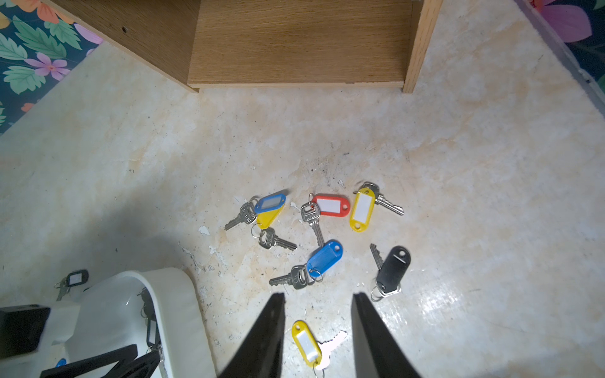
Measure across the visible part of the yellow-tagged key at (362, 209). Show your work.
True span ≈ 4.9 cm
Opposite edges: (356, 231), (368, 188)
Span in pixels = √((368 - 356)² + (231 - 188)²) = 45 px
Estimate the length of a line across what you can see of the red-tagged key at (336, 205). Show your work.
True span ≈ 4.0 cm
Opposite edges: (316, 203), (350, 207)
Span in pixels = √((350 - 316)² + (207 - 203)²) = 34 px
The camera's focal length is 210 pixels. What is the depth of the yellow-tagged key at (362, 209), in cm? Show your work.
Depth = focal length · true span / span in pixels = 210 · 4.9 / 45 = 22.9 cm
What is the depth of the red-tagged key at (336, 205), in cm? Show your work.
Depth = focal length · true span / span in pixels = 210 · 4.0 / 34 = 24.7 cm
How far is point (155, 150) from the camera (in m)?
0.350
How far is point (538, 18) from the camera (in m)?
0.226
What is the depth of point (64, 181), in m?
0.413
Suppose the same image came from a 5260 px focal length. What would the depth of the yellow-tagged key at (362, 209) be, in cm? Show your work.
Depth = focal length · true span / span in pixels = 5260 · 4.9 / 45 = 572.8 cm
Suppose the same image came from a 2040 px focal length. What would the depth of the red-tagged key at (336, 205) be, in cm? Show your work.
Depth = focal length · true span / span in pixels = 2040 · 4.0 / 34 = 240.0 cm
